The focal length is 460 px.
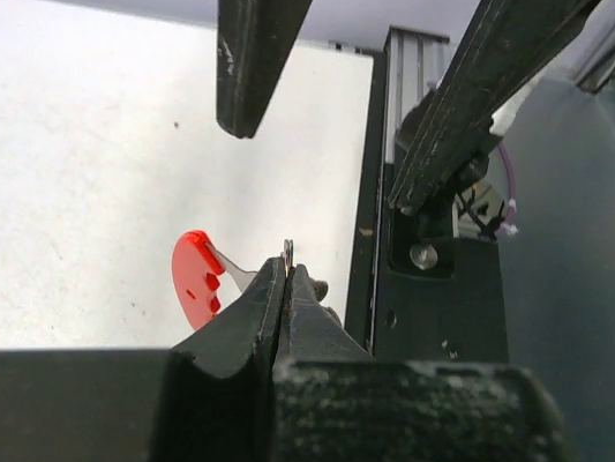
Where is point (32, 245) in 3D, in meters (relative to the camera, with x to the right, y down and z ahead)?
(-0.278, 0.015, 0.453)

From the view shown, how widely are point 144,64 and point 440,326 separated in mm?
494

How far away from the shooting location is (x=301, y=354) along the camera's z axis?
0.078 meters

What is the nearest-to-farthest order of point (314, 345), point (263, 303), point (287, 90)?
point (314, 345) → point (263, 303) → point (287, 90)

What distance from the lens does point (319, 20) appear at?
26.80 inches

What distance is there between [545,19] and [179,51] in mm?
608

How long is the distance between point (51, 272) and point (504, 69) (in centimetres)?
45.8

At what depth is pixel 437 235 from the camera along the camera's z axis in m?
0.501

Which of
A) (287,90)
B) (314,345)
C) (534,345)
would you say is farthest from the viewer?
(287,90)

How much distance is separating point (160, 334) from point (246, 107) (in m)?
0.348

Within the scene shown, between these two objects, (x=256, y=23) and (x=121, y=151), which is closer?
(x=256, y=23)

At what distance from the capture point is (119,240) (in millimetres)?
466

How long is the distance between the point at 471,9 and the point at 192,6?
16.34 inches

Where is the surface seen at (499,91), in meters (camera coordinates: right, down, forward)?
(0.044, -0.032, 0.103)

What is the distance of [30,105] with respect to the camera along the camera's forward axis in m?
0.542

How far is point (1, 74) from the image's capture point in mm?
563

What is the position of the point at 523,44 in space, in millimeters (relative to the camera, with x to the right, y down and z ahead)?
(46, -40, 96)

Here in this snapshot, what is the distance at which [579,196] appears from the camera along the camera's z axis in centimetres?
56.3

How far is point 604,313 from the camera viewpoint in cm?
48.6

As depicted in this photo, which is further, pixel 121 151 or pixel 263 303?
pixel 121 151

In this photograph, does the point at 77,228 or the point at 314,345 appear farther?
the point at 77,228

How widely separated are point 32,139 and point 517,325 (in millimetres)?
576

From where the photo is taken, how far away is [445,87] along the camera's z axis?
0.108 meters
